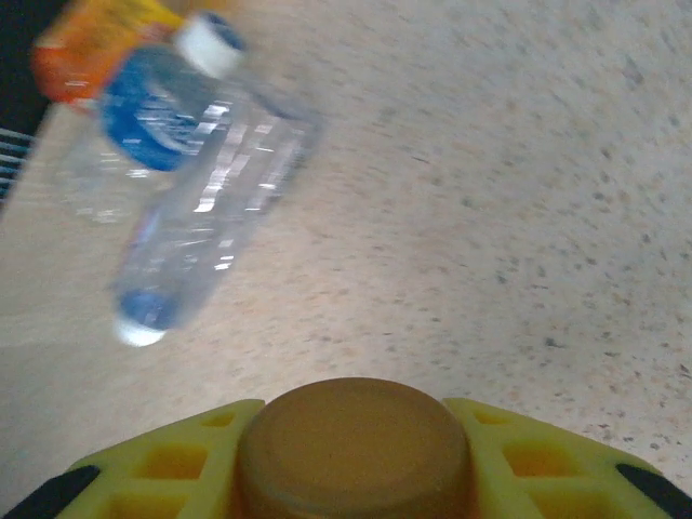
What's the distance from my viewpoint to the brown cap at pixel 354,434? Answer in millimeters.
72 mm.
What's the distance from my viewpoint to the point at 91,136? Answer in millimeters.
260 mm.
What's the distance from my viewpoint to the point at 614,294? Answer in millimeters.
155 mm.
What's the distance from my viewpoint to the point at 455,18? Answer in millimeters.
190 mm.
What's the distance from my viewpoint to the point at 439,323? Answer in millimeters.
193 mm.
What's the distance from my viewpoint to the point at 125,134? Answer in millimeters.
243 mm.
